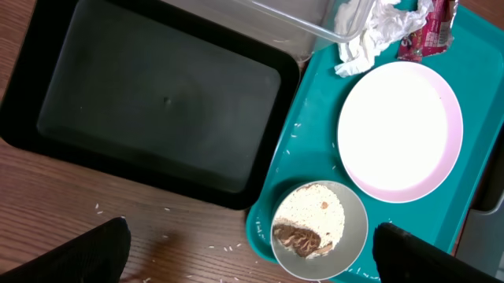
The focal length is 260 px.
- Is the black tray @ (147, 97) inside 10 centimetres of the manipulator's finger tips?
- No
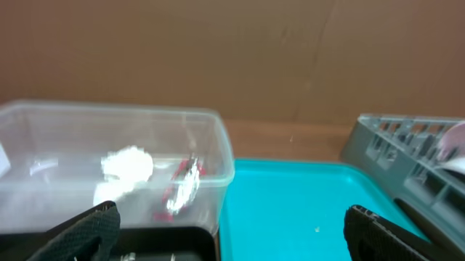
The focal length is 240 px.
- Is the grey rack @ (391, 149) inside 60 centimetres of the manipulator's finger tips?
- Yes
